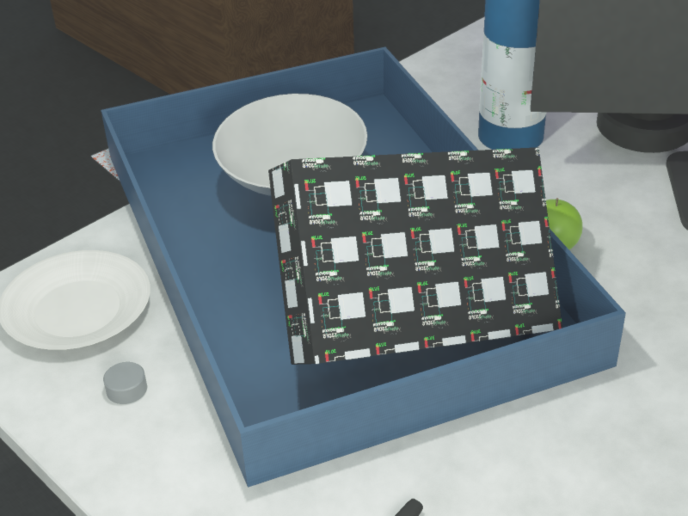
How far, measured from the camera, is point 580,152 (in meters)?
1.43

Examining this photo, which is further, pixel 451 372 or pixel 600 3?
pixel 600 3

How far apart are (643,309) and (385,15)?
2.11 meters

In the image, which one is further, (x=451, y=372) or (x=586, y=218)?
(x=586, y=218)

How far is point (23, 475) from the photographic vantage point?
186.8 cm

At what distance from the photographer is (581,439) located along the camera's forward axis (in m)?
1.05

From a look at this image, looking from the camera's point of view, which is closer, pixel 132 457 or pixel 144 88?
pixel 132 457

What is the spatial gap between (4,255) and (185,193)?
1.09 metres

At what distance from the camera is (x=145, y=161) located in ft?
4.73

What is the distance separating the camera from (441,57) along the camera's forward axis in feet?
5.39

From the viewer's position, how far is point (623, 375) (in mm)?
1118

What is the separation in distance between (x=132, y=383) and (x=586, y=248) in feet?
1.79

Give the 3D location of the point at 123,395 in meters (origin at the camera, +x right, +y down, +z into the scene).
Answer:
(-0.222, 0.138, 1.098)

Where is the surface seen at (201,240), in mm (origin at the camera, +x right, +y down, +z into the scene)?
(-171, -21, 1307)

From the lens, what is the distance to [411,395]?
103.0cm

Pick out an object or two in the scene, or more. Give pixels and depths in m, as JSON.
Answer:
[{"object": "box", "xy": [412, 251], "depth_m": 1.049}, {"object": "cylinder", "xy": [125, 383], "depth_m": 1.101}]

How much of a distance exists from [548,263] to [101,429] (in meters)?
0.48

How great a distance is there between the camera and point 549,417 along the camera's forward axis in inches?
42.39
